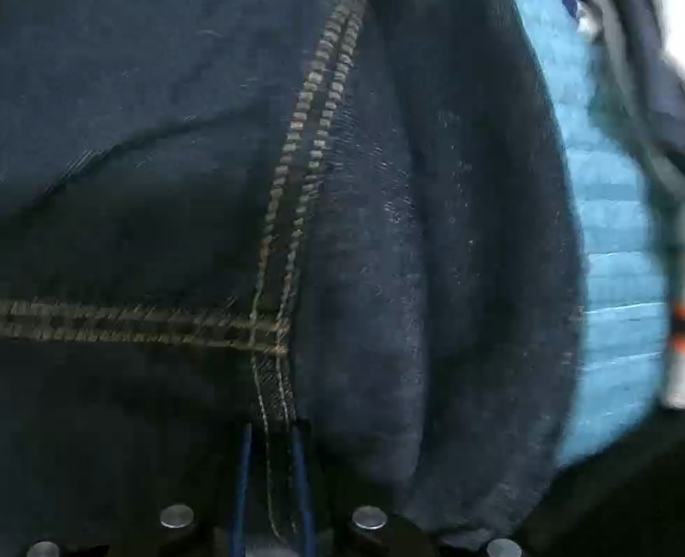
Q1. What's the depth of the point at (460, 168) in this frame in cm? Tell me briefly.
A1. That's 11.8 centimeters.

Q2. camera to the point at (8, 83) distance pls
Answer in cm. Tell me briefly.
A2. The point at (8, 83) sits about 9.9 centimeters away.

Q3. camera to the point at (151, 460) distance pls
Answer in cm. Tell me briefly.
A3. That's 10.7 centimeters.

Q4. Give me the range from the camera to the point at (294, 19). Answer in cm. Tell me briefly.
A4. Roughly 11.1 centimeters from the viewpoint.

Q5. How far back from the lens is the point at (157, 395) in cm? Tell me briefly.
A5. The point at (157, 395) sits about 10.8 centimeters away.

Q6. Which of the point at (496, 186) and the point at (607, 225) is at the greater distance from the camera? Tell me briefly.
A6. The point at (607, 225) is deeper.

